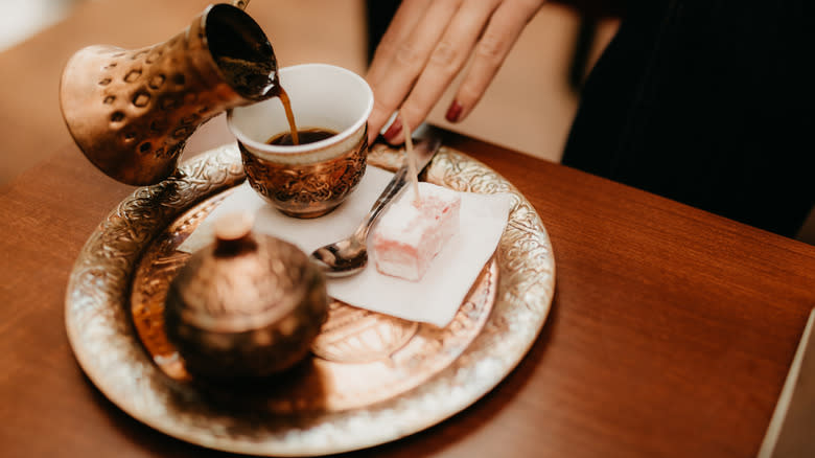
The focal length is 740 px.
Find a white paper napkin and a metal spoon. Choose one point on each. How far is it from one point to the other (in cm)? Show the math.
White paper napkin: pixel (373, 282), depth: about 33.6 cm
Metal spoon: pixel (356, 242), depth: about 34.9 cm
Gap across the image: about 2.0 cm
Depth gap = 34.9 - 33.6 = 1.3 cm
Total distance = sqrt(gap across the image^2 + depth gap^2) = sqrt(2.0^2 + 1.3^2) = 2.4 cm
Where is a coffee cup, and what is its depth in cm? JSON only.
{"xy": [308, 159], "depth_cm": 33.0}
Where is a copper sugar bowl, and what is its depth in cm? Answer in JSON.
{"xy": [246, 304], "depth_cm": 26.2}
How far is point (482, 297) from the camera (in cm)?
33.5
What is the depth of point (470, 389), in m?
0.29
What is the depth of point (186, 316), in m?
0.26
